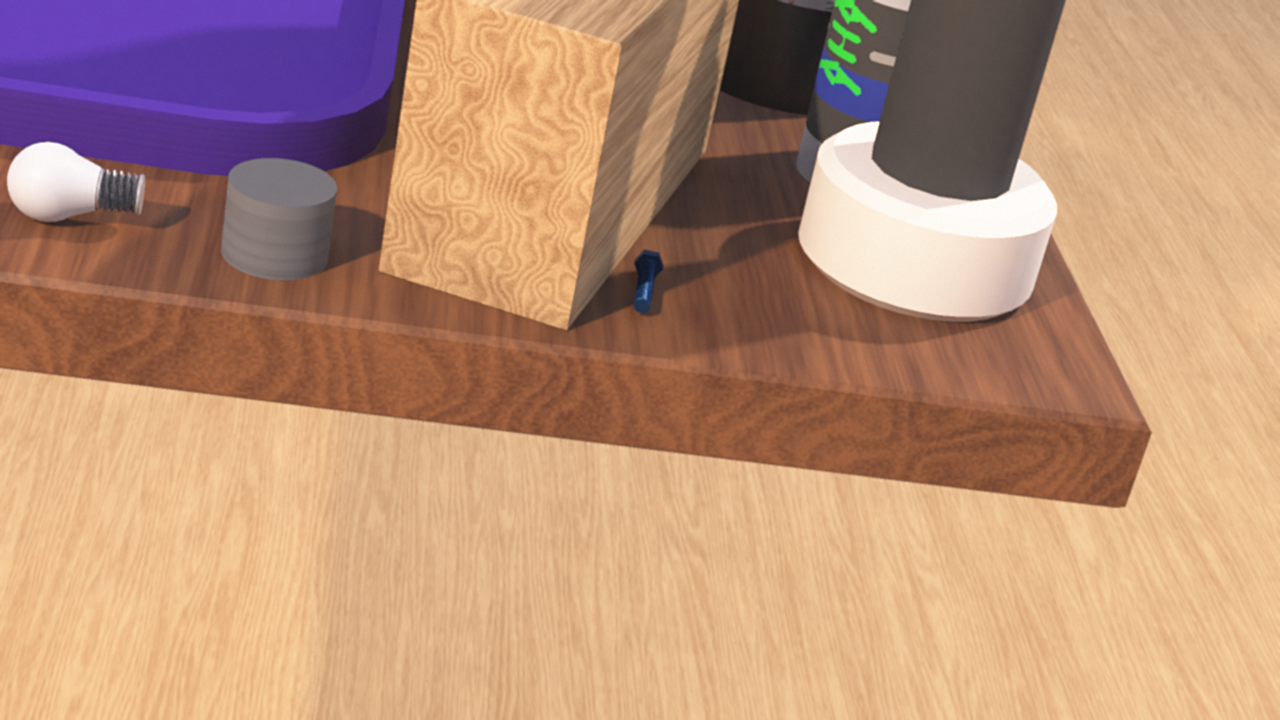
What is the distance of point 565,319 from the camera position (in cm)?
59.8

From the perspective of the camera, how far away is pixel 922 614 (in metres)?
1.818

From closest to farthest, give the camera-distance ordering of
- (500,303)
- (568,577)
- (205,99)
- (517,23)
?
(517,23) → (500,303) → (205,99) → (568,577)

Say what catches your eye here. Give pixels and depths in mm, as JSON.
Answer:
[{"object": "bulb", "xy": [69, 185], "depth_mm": 588}, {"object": "bolt", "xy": [646, 278], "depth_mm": 623}]

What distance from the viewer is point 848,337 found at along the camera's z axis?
0.628m

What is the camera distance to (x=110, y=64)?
692 mm

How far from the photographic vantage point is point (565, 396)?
1.963 feet

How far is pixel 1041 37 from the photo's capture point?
2.042ft

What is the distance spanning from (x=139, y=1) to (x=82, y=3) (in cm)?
2.0

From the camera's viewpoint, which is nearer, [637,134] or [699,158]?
[637,134]

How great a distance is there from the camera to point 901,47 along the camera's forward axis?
2.096 feet

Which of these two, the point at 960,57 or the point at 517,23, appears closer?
the point at 517,23

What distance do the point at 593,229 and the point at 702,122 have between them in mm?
124

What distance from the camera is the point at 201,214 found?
620mm

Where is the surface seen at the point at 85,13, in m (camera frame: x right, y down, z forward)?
(-0.187, -0.117, 0.724)

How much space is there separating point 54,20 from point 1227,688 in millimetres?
1349

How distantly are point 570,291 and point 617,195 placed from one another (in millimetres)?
35

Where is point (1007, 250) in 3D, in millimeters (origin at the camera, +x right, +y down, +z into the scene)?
(109, -33, 638)
